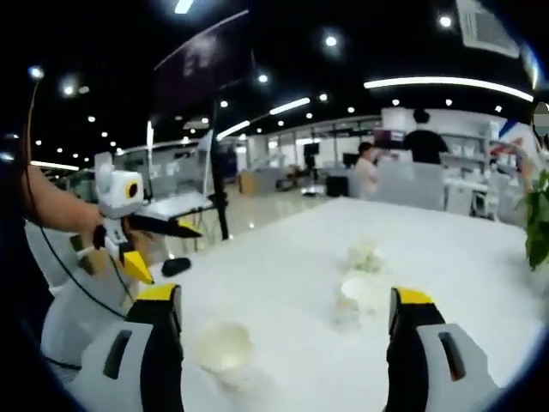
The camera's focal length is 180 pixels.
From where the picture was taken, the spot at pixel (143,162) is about 476 centimeters away.
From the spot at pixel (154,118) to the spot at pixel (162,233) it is 72 centimeters.
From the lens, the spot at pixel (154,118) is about 63 centimeters away.
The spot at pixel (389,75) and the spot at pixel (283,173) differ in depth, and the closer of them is the spot at pixel (389,75).
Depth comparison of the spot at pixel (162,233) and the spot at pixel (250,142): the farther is the spot at pixel (250,142).
